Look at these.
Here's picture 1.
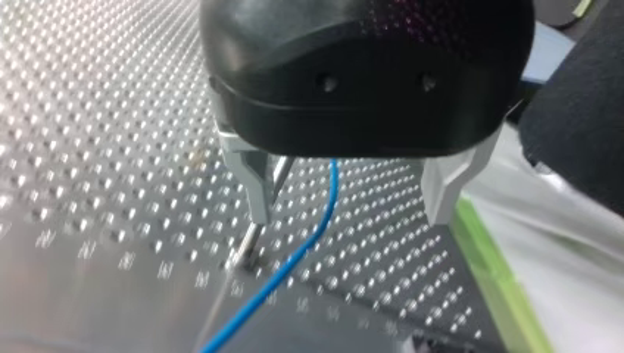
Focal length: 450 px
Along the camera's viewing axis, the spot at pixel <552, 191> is 721 mm out.
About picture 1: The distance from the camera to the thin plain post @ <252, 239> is 262 mm.
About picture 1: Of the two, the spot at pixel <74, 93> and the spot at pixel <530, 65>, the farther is the spot at pixel <530, 65>.
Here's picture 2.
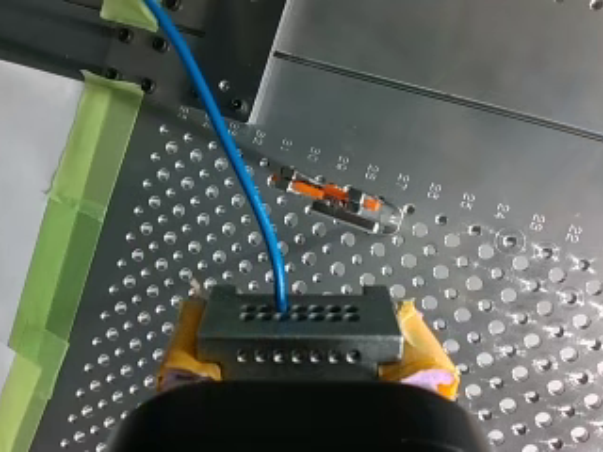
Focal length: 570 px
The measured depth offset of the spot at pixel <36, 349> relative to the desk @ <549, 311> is 96 mm.
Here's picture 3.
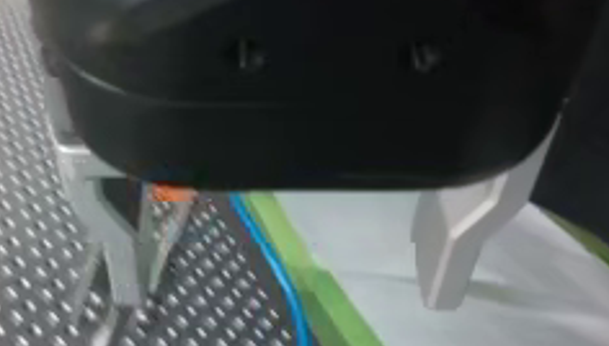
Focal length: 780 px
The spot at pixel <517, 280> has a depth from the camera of 708 mm.
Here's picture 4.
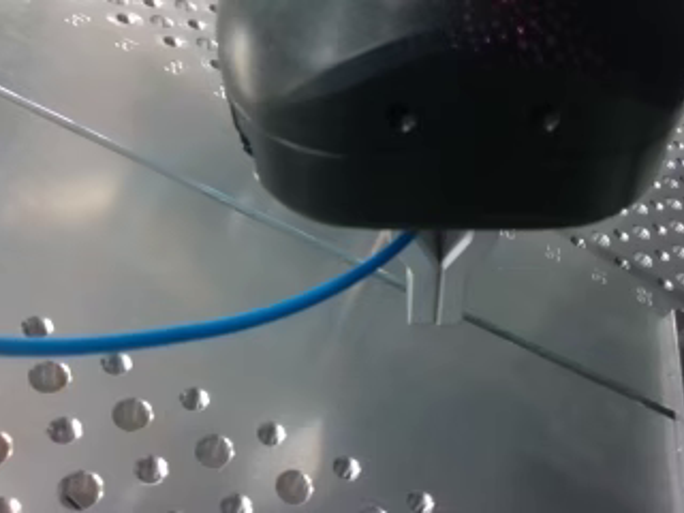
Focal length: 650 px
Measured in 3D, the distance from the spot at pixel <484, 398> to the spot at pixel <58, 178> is 137 mm.
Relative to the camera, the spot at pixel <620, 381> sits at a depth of 209 mm.
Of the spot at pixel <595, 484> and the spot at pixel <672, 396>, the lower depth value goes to the spot at pixel <595, 484>.
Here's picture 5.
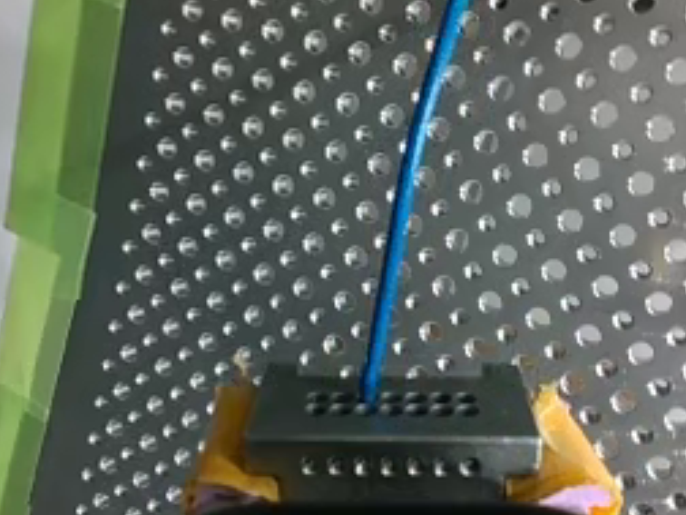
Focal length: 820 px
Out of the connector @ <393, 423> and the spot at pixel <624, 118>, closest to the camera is the connector @ <393, 423>.
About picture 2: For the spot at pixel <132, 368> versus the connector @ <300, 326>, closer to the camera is the connector @ <300, 326>.
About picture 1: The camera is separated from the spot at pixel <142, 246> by 246 mm.
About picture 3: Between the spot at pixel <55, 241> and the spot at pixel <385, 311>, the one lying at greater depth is the spot at pixel <385, 311>.
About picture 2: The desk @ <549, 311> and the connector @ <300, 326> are 247 mm apart.
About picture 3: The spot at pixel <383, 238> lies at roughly 680 mm from the camera.
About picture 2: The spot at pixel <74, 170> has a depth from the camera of 417 mm.
